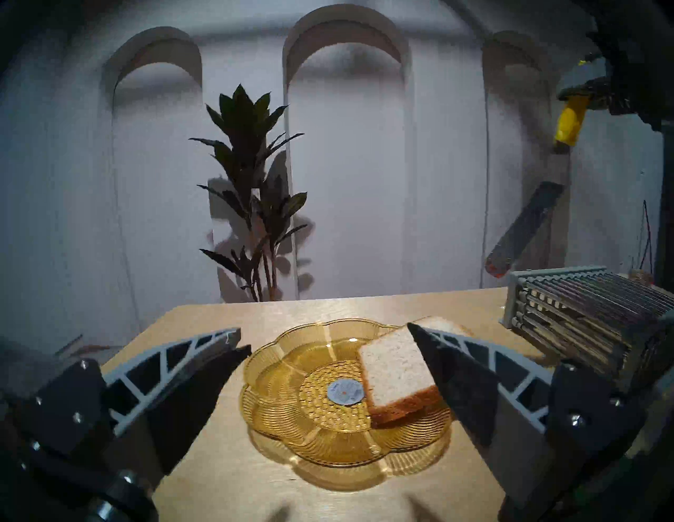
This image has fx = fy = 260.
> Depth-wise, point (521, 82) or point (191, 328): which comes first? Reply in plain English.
Point (191, 328) is nearer.
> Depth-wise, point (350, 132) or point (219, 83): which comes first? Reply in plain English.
Point (219, 83) is nearer.
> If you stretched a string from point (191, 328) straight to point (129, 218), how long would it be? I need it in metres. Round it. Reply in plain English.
About 1.8 m, straight-line.
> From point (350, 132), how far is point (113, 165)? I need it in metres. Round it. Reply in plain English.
It comes to 1.7 m.
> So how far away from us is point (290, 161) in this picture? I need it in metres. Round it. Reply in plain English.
It's about 1.6 m away.
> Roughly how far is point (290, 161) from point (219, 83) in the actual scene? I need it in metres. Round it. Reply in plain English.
0.6 m or so.
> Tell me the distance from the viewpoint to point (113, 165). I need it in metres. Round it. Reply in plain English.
1.6 m, roughly.
